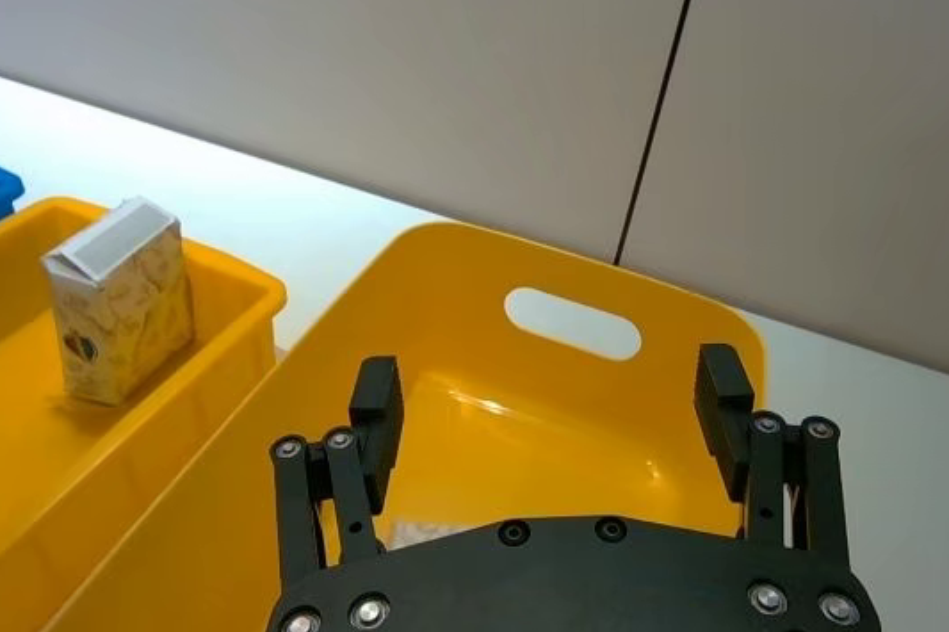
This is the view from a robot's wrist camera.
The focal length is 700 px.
<question>How far is the tall cream carton at pixel x=120, y=301 from where the picture was taken?
1) 14.0 in
2) 21.3 in</question>
<answer>1</answer>
<question>Could you tell me the width of the tall cream carton at pixel x=120, y=301?
1) 6.0 in
2) 1.3 in
3) 2.8 in</question>
<answer>3</answer>
